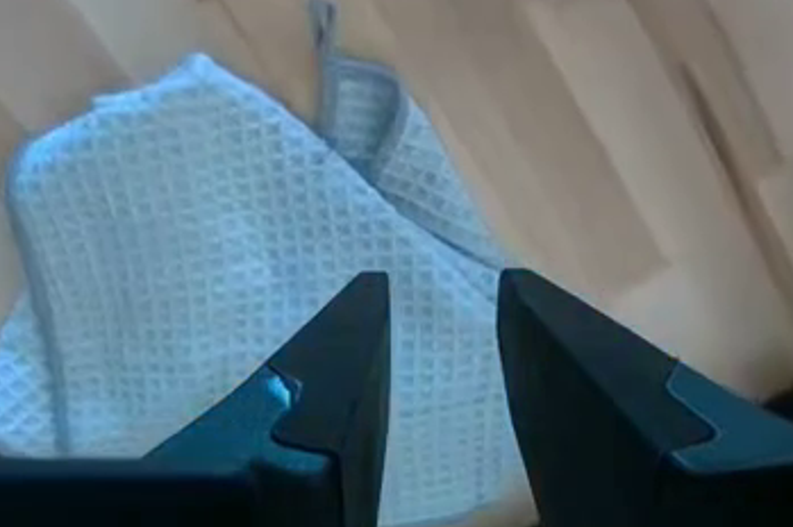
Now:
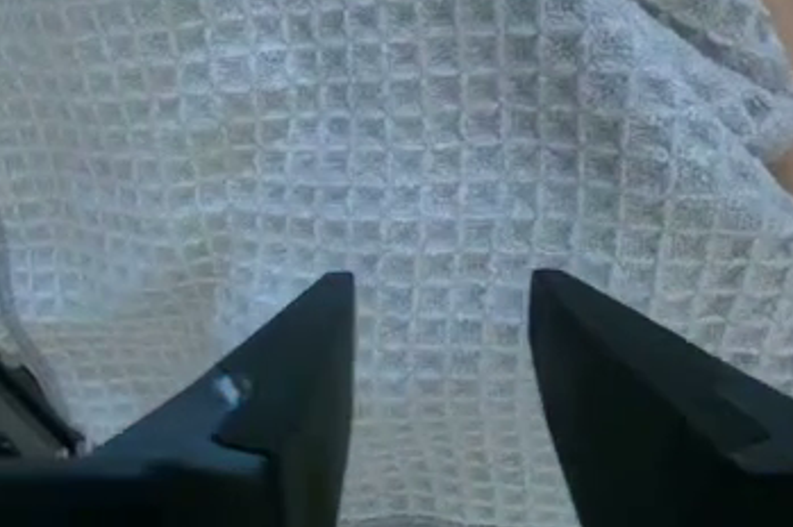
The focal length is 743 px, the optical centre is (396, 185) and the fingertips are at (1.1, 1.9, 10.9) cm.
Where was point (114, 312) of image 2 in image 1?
[145, 426]
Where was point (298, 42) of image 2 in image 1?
[271, 260]
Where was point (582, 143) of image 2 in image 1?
[415, 301]
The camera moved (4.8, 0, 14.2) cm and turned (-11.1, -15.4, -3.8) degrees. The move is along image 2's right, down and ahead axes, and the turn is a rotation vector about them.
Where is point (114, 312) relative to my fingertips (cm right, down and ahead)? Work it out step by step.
Match in image 1: (145, 426)
Lens distortion: small
Without the rotation = (145, 426) rotated by (11.1, 15.4, 3.8) degrees = (350, 257)
Shift in x = 350 - 114 = 236 px
Pixels from centre = 350 - 396 = -46 px
Depth = (focal length * move right - pixels from centre * move ahead) / shift = (743 * 4.8 - (-46) * 14.2) / 236 = (3566.4 - (-653.2)) / 236 = 4219.6 / 236 = 17.9 cm
Right of the camera = (x - centre x) * depth / focal length = (114 - 396) * 17.9 / 743 = -6.8 cm
Down from the camera = (y - centre y) * depth / focal length = (312 - 185) * 17.9 / 743 = 3.1 cm
Offset = (right, down, depth) - fingertips = (-6.8, 3.1, 17.9) - (1.1, 1.9, 10.9) = (-7.9, 1.2, 7.0) cm
Between the fingers? no
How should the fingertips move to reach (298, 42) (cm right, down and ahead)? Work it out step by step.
Match in image 1: (271, 260)
Lens distortion: small
Without the rotation = (271, 260) rotated by (11.1, 15.4, 3.8) degrees = (473, 113)
Shift in x = 473 - 298 = 175 px
Pixels from centre = 473 - 396 = 77 px
Depth = (focal length * move right - pixels from centre * move ahead) / shift = (743 * 4.8 - 77 * 14.2) / 175 = (3566.4 - 1093.4) / 175 = 2473 / 175 = 14.1 cm
Right of the camera = (x - centre x) * depth / focal length = (298 - 396) * 14.1 / 743 = -1.9 cm
Down from the camera = (y - centre y) * depth / focal length = (42 - 185) * 14.1 / 743 = -2.7 cm
Offset = (right, down, depth) - fingertips = (-1.9, -2.7, 14.1) - (1.1, 1.9, 10.9) = (-3.0, -4.6, 3.2) cm
Between the fingers? no
